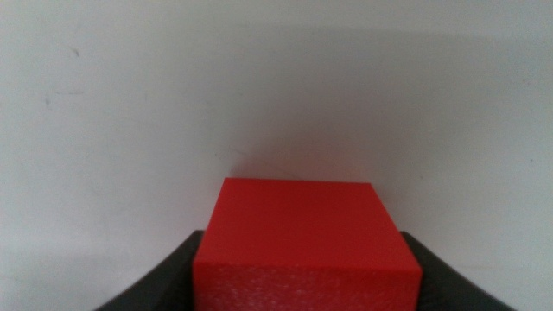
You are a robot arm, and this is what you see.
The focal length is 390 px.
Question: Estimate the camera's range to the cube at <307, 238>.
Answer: 3.7 inches

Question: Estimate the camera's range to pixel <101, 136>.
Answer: 5.0 inches

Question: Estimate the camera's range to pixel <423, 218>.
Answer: 5.0 inches

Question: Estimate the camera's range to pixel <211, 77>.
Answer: 4.7 inches

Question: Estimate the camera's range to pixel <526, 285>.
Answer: 5.2 inches

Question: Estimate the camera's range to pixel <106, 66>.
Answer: 4.8 inches

